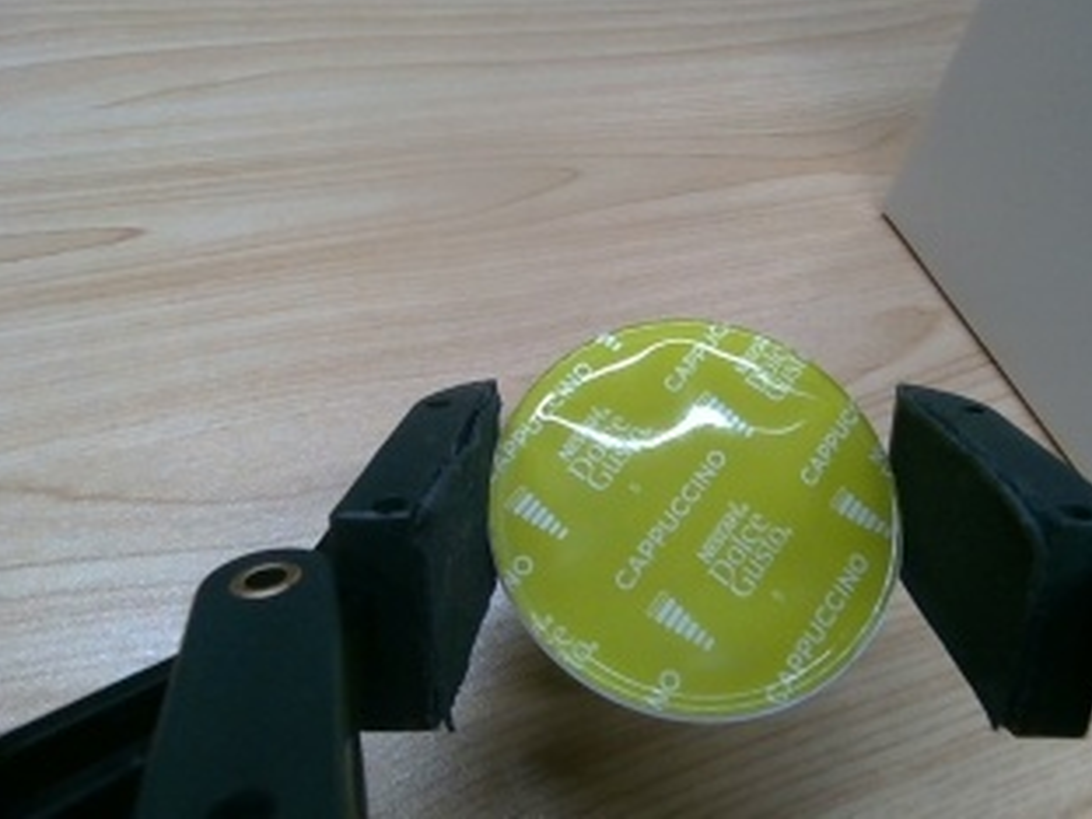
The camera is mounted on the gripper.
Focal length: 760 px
The span of the yellow-lidded coffee capsule located at (x=694, y=512) from edge to edge is 4.4cm.
